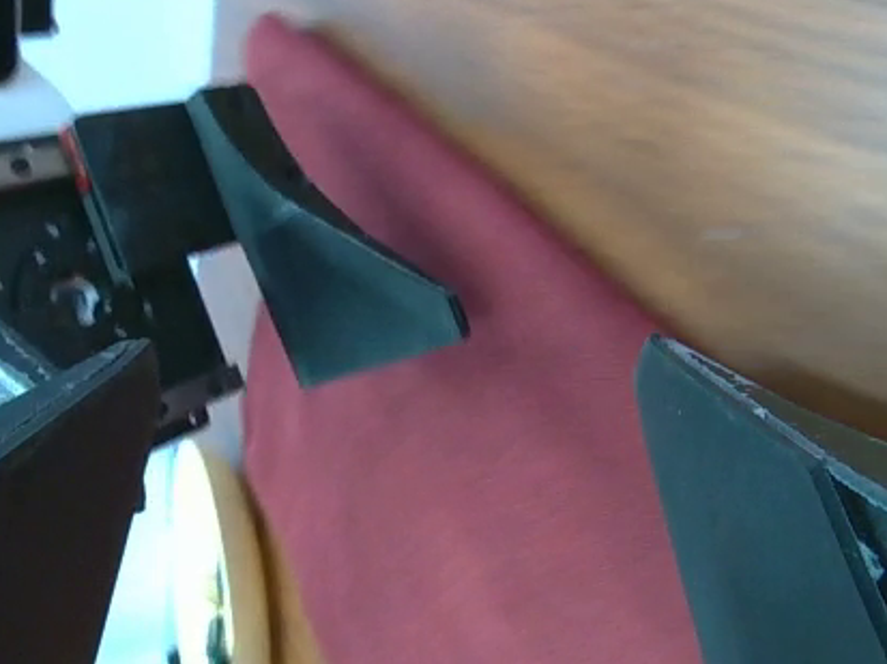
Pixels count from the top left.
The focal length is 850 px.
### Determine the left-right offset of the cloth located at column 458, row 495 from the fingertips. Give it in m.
right by 0.018

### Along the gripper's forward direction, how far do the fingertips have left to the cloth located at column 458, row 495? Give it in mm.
22

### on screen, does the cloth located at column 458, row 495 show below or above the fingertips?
below

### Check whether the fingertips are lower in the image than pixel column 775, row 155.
yes

